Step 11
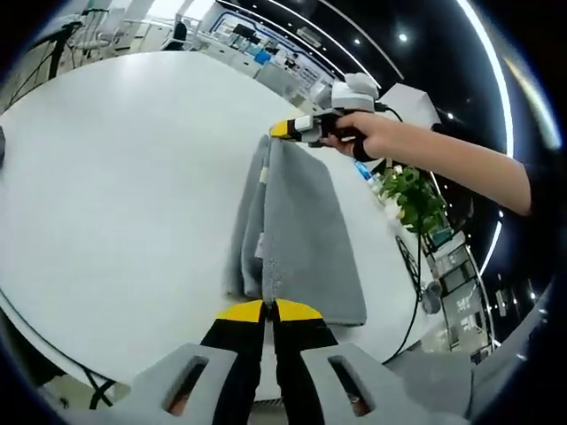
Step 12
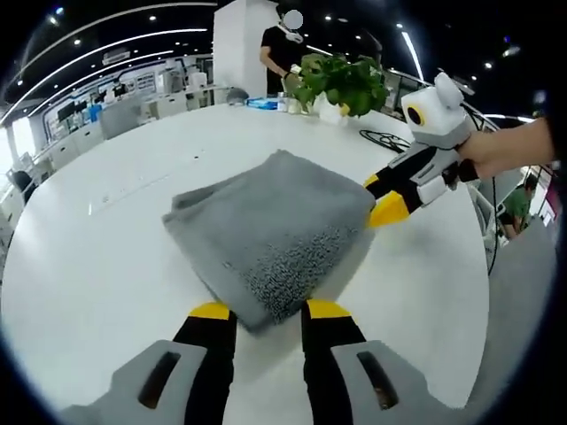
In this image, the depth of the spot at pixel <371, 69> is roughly 0.44 m.
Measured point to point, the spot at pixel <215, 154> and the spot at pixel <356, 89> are 0.48 m apart.
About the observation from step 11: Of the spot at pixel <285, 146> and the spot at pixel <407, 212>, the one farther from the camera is the spot at pixel <407, 212>.
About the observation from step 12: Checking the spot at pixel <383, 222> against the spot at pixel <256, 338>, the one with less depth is the spot at pixel <256, 338>.
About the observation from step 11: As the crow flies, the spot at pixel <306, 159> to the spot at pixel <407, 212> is 0.60 m.
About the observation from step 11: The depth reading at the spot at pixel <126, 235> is 0.11 m.
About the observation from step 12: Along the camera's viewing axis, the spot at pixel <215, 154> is 0.35 m out.
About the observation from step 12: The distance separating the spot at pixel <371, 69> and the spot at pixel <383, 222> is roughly 0.61 m.
